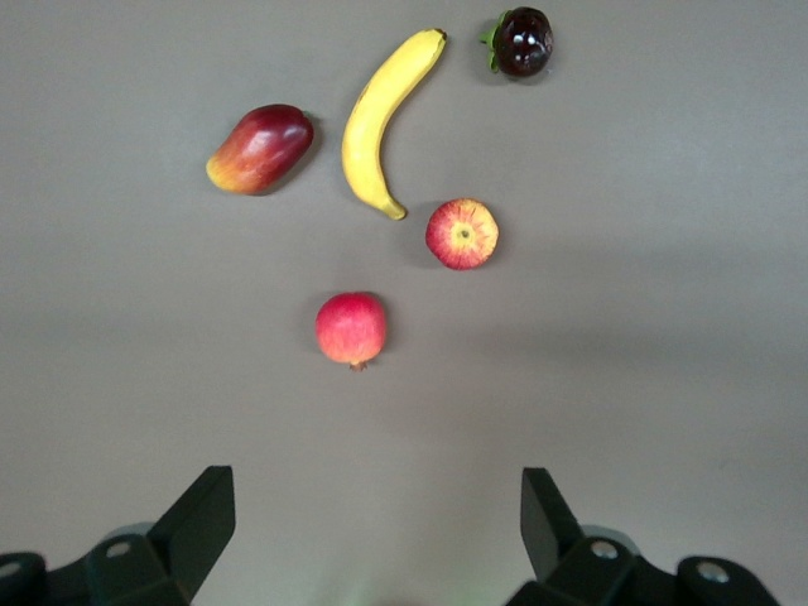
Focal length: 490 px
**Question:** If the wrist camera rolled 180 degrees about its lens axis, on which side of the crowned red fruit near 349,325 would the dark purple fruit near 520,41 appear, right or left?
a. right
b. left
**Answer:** b

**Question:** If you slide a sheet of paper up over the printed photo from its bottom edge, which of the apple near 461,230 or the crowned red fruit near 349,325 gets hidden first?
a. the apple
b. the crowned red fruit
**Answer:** b

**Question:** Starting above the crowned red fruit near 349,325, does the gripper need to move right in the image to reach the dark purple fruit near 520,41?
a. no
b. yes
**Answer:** b

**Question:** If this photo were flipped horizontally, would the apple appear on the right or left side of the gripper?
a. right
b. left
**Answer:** b

